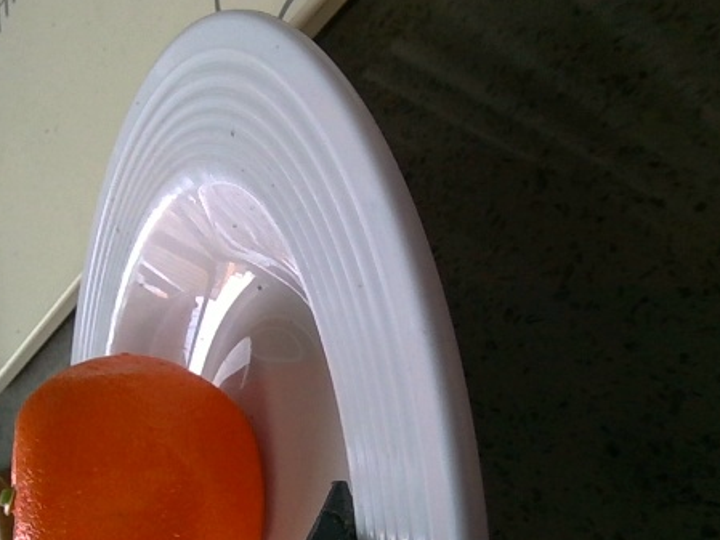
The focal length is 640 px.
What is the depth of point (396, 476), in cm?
7.2
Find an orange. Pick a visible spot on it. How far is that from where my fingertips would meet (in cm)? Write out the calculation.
Where the fingertips would meet: pixel (384, 500), depth ≈ 10.0 cm
Orange: pixel (135, 500), depth ≈ 14.1 cm
Forward = object depth - fingertip depth = 14.1 - 10.0 = 4.1 cm
Right of the fingertips ≈ -5.2 cm
Down from the fingertips ≈ 0.9 cm
Straight-line distance = √(forward² + right² + down²) = √(4.1² + (-5.2)² + 0.9²) = 6.7 cm
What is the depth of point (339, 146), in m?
0.079
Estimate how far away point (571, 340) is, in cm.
12.8
